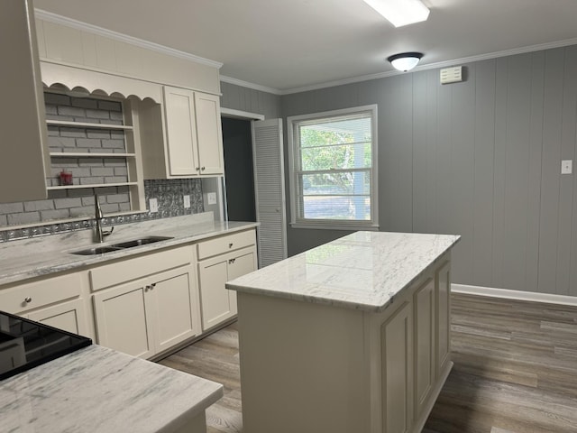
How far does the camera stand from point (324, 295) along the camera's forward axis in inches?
62.7

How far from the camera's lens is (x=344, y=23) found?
2.96m

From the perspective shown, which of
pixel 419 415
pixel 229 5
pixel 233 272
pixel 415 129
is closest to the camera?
pixel 419 415

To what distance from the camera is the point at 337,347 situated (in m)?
1.59

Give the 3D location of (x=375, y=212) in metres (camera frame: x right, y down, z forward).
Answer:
(1.04, -0.05, 4.77)

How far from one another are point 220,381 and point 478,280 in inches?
117

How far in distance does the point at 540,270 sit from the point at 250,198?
12.1 ft

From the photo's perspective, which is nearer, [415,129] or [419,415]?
[419,415]

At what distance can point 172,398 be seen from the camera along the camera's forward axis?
0.86m

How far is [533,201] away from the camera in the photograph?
12.8 feet

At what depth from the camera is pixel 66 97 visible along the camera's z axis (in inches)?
116

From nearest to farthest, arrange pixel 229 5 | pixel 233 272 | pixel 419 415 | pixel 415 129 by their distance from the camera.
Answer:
pixel 419 415, pixel 229 5, pixel 233 272, pixel 415 129

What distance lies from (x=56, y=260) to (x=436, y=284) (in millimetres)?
2278

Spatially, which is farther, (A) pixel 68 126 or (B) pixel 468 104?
(B) pixel 468 104

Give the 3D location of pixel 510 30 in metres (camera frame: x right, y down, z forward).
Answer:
(1.82, -1.52, 3.27)

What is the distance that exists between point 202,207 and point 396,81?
2.55 m

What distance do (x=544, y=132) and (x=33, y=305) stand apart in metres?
4.34

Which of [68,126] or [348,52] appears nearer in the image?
[68,126]

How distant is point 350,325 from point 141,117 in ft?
8.88

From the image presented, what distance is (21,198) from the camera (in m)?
0.60

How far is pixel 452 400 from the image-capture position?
93.7 inches

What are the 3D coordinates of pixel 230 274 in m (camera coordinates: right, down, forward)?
(-0.53, 0.53, 3.62)

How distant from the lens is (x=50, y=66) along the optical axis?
2.57 meters
